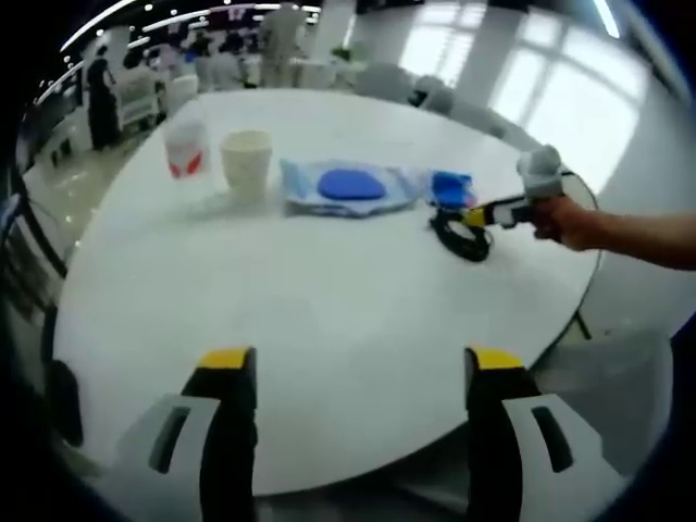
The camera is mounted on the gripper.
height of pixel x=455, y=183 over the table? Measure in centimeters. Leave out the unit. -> 2.9
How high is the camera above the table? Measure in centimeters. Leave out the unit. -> 19.8
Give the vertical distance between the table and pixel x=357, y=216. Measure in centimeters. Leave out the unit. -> 0.0
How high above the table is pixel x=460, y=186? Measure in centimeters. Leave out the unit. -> 2.6
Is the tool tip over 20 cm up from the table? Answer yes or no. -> no
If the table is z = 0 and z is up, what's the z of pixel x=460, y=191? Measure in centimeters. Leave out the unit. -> 1.8
